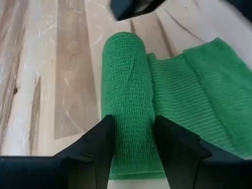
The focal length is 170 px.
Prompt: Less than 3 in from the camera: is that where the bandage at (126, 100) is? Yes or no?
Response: No.

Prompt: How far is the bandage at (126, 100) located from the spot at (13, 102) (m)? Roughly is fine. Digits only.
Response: 0.12

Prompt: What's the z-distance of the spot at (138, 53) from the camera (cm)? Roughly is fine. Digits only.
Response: 14

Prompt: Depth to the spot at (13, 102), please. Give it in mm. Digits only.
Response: 163

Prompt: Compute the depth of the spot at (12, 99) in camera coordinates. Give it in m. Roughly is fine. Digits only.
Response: 0.16

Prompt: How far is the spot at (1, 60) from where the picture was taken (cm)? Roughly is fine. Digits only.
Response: 20

